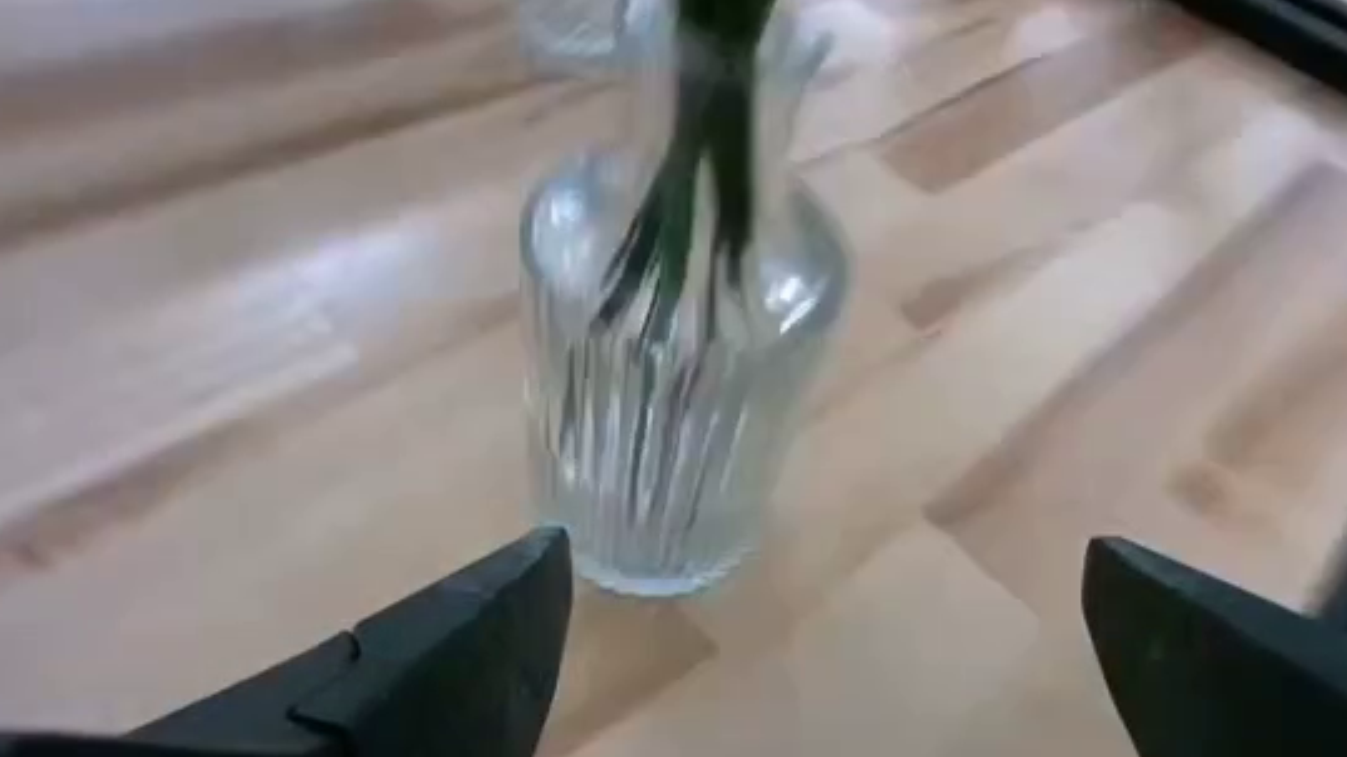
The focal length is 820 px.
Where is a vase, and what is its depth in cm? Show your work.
Position in the image: (668, 387)
Endpoints: (522, 318), (843, 300)
Size in pixels = sqrt((843 - 522)^2 + (318 - 300)^2) = 322 px
Physical size: about 6.2 cm
Distance from the camera = focal length * physical size / size in pixels = 820 * 6.2 / 322 = 15.8 cm
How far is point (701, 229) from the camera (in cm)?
13.0
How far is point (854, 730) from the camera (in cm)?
18.9
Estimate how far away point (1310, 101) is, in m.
0.445
